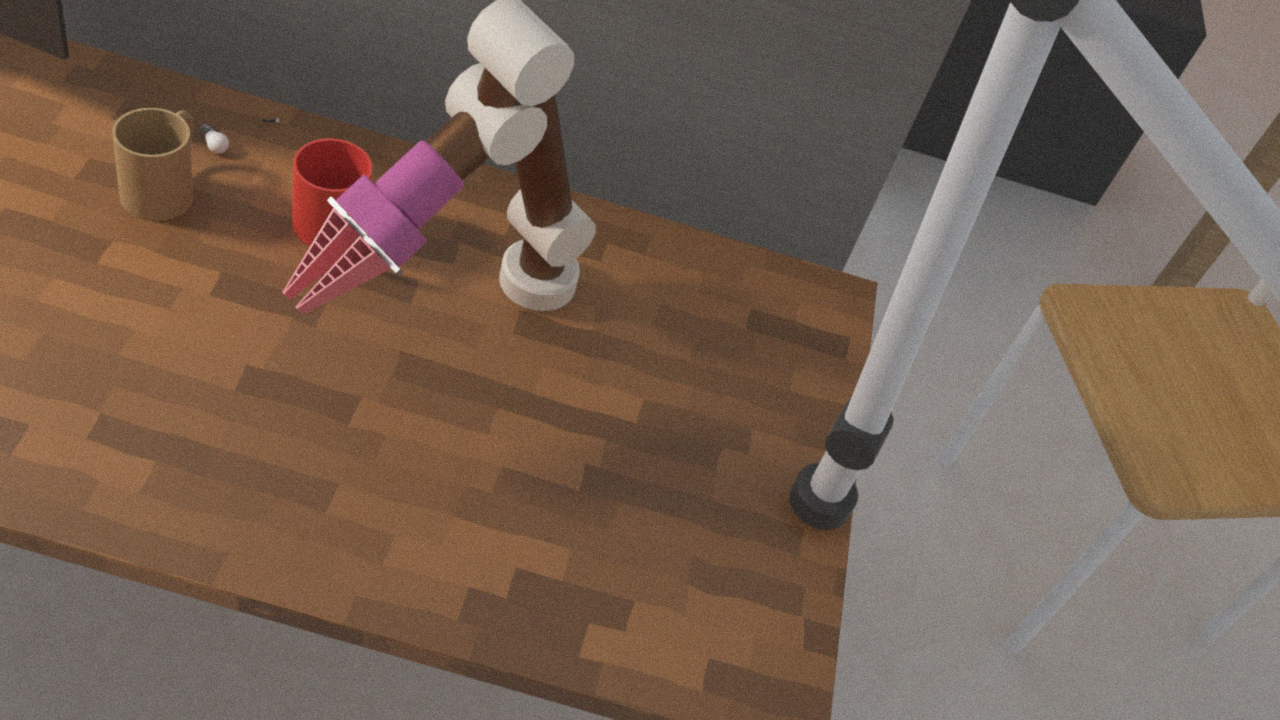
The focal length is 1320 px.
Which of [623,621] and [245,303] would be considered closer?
[623,621]

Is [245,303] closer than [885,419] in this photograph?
No

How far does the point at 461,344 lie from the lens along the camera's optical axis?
1.473 m

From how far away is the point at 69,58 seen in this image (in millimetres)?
1632

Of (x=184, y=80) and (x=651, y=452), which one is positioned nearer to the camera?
(x=651, y=452)

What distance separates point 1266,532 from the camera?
2507 mm

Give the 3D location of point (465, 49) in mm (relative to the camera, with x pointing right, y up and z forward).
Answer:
(-249, 443, 1883)

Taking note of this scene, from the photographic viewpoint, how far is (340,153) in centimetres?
151.6

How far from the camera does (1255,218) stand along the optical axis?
0.974 metres

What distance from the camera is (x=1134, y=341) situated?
2076mm

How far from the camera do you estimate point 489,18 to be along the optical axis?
121.0 centimetres

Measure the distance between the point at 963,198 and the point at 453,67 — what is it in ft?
3.374

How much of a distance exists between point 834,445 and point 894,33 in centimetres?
67.0

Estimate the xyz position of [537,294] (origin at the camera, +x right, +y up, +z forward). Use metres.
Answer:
(-0.117, 0.075, 1.504)

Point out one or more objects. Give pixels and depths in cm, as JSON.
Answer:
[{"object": "mug", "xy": [154, 175], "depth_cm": 144.2}]

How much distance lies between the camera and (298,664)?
6.331ft

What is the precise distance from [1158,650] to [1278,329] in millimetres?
582

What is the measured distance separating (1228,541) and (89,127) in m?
2.069
